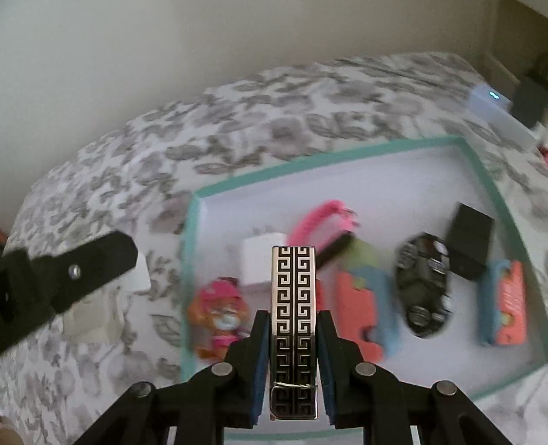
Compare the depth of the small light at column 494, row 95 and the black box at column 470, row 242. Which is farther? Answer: the small light
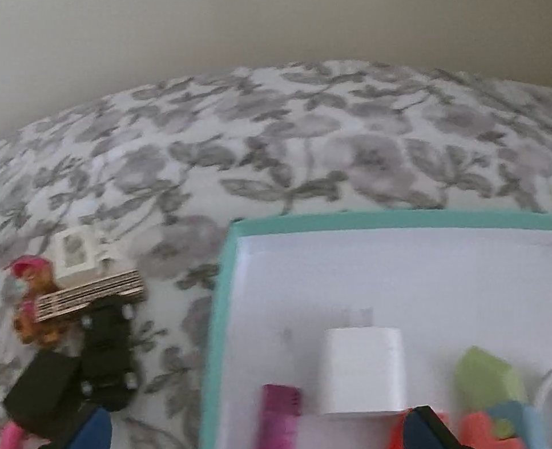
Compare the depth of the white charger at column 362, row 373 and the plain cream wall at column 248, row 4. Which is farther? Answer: the plain cream wall
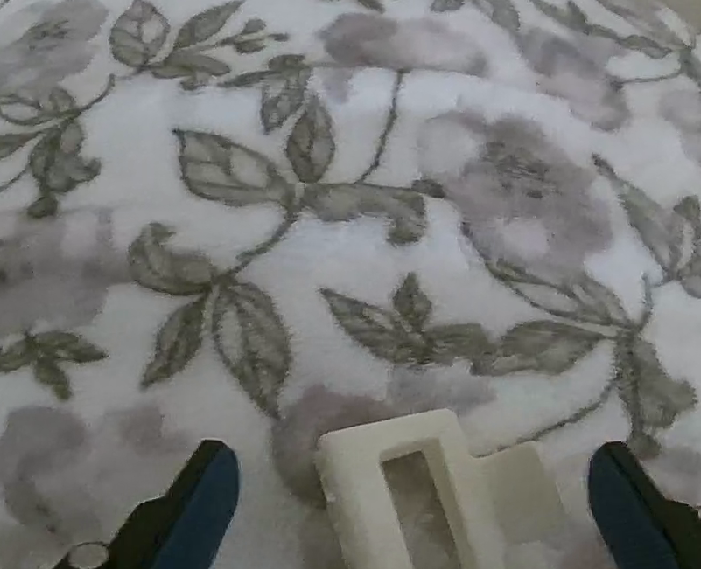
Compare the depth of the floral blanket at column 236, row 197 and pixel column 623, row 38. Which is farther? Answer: pixel column 623, row 38
